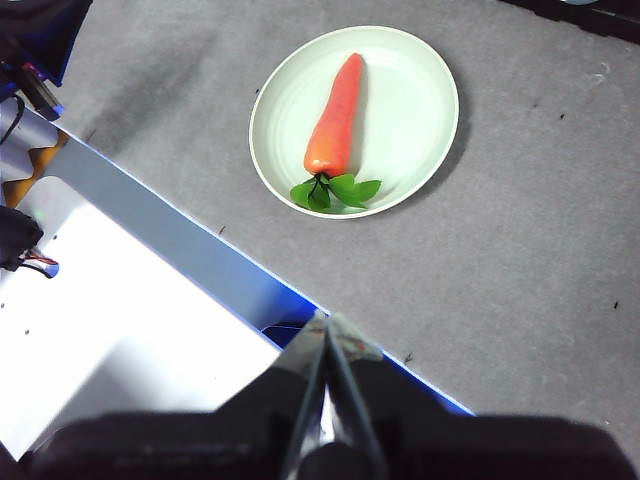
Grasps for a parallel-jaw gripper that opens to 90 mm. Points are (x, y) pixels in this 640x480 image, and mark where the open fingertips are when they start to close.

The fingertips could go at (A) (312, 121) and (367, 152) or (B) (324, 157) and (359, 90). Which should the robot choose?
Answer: A

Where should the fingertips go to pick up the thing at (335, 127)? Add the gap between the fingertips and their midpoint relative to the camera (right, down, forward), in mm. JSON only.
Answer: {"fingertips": [[314, 105], [372, 142]], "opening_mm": 76, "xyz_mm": [14, -112, 439]}

